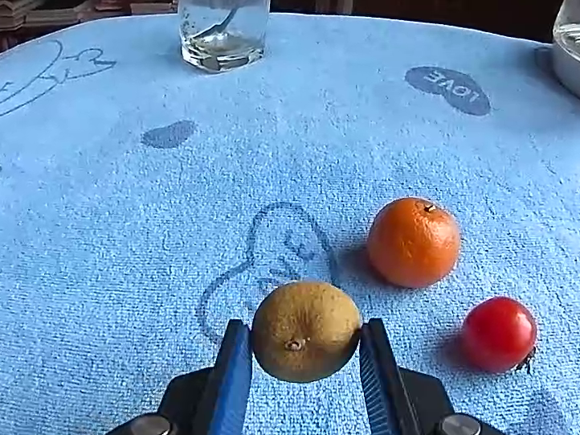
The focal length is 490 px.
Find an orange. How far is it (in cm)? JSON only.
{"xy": [413, 241], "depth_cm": 19.4}
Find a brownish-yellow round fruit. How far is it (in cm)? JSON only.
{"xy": [305, 329], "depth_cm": 11.4}
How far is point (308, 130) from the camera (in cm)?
29.6
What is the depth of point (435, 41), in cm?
43.9
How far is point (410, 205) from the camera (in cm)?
20.3
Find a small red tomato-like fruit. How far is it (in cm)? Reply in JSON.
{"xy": [500, 333], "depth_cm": 16.7}
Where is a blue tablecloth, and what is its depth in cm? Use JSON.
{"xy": [53, 255], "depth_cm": 20.2}
